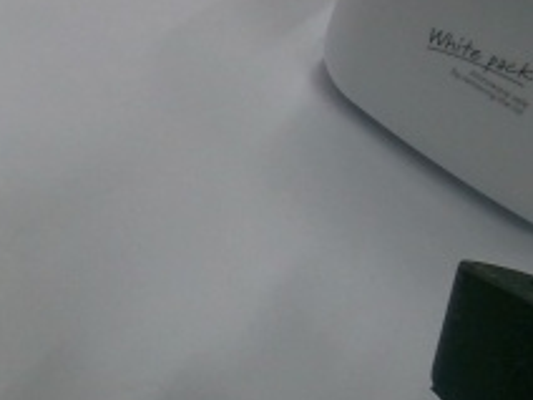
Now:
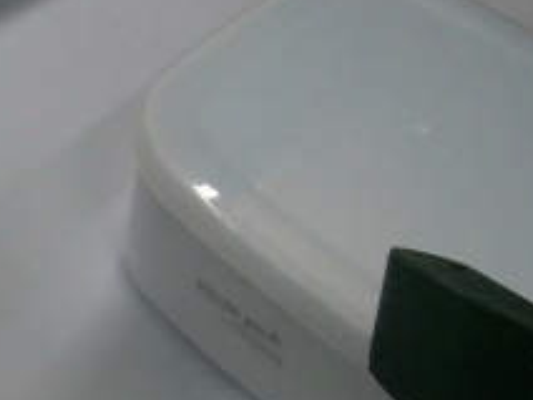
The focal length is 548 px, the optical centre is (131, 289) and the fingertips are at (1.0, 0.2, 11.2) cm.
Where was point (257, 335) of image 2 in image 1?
[500, 78]
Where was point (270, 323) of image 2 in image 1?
[523, 49]
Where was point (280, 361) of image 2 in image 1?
[525, 105]
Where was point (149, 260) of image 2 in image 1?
[359, 42]
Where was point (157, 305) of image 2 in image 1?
[356, 102]
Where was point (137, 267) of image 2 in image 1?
[337, 66]
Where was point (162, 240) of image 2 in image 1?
[382, 3]
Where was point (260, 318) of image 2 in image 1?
[510, 48]
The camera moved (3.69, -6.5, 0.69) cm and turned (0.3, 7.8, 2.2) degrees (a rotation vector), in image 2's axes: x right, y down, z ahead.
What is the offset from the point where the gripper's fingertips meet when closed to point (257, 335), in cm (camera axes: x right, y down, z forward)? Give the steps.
Same point in image 1: (500, 78)
Lens distortion: small
Corrected for the turn = (500, 78) rotated by (-0.3, -7.8, -2.2) degrees = (392, 85)
Parallax in y = 85 − 335 = -250 px
Pixels from centre = 85 − 289 = -204 px
Depth = (focal length × move down − pixels from centre × move ahead) ÷ parallax = (548 × (-6.5) − (-204) × 0.69) ÷ (-250) = (-3562 − (-140.76)) ÷ (-250) = -3421.24 ÷ (-250) = 13.7 cm
Right of the camera = (x − centre x) × depth ÷ focal length = (257 − 131) × 13.7 ÷ 548 = 3.1 cm
Down from the camera = (y − centre y) × depth ÷ focal length = (335 − 289) × 13.7 ÷ 548 = 1.1 cm
Offset = (right, down, depth) − fingertips = (3.1, 1.1, 13.7) − (1.0, 0.2, 11.2) = (2.1, 0.9, 2.5) cm
Is that point where the fingertips would close? no
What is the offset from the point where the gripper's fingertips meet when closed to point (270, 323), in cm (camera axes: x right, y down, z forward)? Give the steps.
Same point in image 1: (523, 49)
Lens distortion: small
Corrected for the turn = (523, 49) rotated by (-0.3, -7.8, -2.2) degrees = (411, 59)
Parallax in y = 59 − 323 = -264 px
Pixels from centre = 59 − 289 = -230 px
Depth = (focal length × move down − pixels from centre × move ahead) ÷ parallax = (548 × (-6.5) − (-230) × 0.69) ÷ (-264) = (-3562 − (-158.7)) ÷ (-264) = -3403.3 ÷ (-264) = 12.9 cm
Right of the camera = (x − centre x) × depth ÷ focal length = (270 − 131) × 12.9 ÷ 548 = 3.3 cm
Down from the camera = (y − centre y) × depth ÷ focal length = (323 − 289) × 12.9 ÷ 548 = 0.8 cm
Offset = (right, down, depth) − fingertips = (3.3, 0.8, 12.9) − (1.0, 0.2, 11.2) = (2.3, 0.6, 1.7) cm
Is that point where the fingertips would close? maybe
